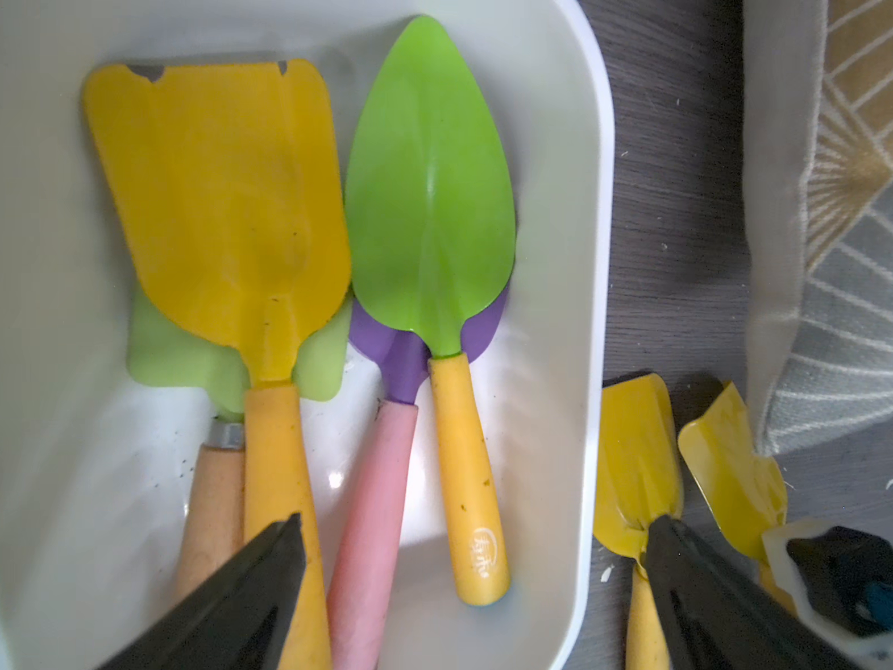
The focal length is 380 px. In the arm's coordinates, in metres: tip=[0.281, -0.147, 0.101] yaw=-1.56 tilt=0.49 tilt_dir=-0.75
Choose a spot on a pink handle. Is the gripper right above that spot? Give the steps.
Pink handle: at (380, 502)
Spot straight below the gripper: (412, 445)
Gap right in the picture ≈ -0.014 m
Gap up in the picture ≈ -0.018 m
Picture right, in the arm's axes = (cos(yaw), sin(yaw)) = (cos(-1.56), sin(-1.56)) = (0.011, -1.000)
Picture up, in the arm's axes = (-sin(yaw), cos(yaw)) = (1.000, 0.011)
Move = gap right * picture right + gap up * picture up = -0.014 * (0.011, -1.000) + (-0.018) * (1.000, 0.011) = (-0.018, 0.014) m
Goal = tip + move = (0.281, -0.147) + (-0.018, 0.014) = (0.263, -0.133) m
Distance to move = sqrt((-0.018)^2 + 0.014^2) = 0.023 m
Lined up (within 0.02 m)? 0.023 >= 0.02, so no
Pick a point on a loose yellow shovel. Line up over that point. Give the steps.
Loose yellow shovel: at (636, 460)
Spot straight below the gripper: (412, 445)
Gap right in the picture ≈ 0.123 m
Gap up in the picture ≈ -0.029 m
Picture right, in the arm's axes = (cos(yaw), sin(yaw)) = (cos(-1.56), sin(-1.56)) = (0.011, -1.000)
Picture up, in the arm's axes = (-sin(yaw), cos(yaw)) = (1.000, 0.011)
Move = gap right * picture right + gap up * picture up = 0.123 * (0.011, -1.000) + (-0.029) * (1.000, 0.011) = (-0.028, -0.123) m
Goal = tip + move = (0.281, -0.147) + (-0.028, -0.123) = (0.253, -0.270) m
Distance to move = sqrt((-0.028)^2 + (-0.123)^2) = 0.126 m
Lined up to begin with (within 0.02 m)? 0.126 >= 0.02, so no
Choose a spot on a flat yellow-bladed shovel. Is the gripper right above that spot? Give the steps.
Flat yellow-bladed shovel: at (224, 207)
Spot straight below the gripper: (412, 445)
Gap right in the picture ≈ -0.060 m
Gap up in the picture ≈ 0.085 m
Picture right, in the arm's axes = (cos(yaw), sin(yaw)) = (cos(-1.56), sin(-1.56)) = (0.011, -1.000)
Picture up, in the arm's axes = (-sin(yaw), cos(yaw)) = (1.000, 0.011)
Move = gap right * picture right + gap up * picture up = -0.060 * (0.011, -1.000) + 0.085 * (1.000, 0.011) = (0.084, 0.061) m
Goal = tip + move = (0.281, -0.147) + (0.084, 0.061) = (0.365, -0.086) m
Distance to move = sqrt(0.084^2 + 0.061^2) = 0.104 m
Lined up (within 0.02 m)? 0.104 >= 0.02, so no
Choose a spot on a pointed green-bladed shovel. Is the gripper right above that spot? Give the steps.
Pointed green-bladed shovel: at (432, 195)
Spot straight below the gripper: (412, 445)
Gap right in the picture ≈ 0.007 m
Gap up in the picture ≈ 0.090 m
Picture right, in the arm's axes = (cos(yaw), sin(yaw)) = (cos(-1.56), sin(-1.56)) = (0.011, -1.000)
Picture up, in the arm's axes = (-sin(yaw), cos(yaw)) = (1.000, 0.011)
Move = gap right * picture right + gap up * picture up = 0.007 * (0.011, -1.000) + 0.090 * (1.000, 0.011) = (0.090, -0.006) m
Goal = tip + move = (0.281, -0.147) + (0.090, -0.006) = (0.371, -0.153) m
Distance to move = sqrt(0.090^2 + (-0.006)^2) = 0.090 m
Lined up (within 0.02 m)? 0.090 >= 0.02, so no
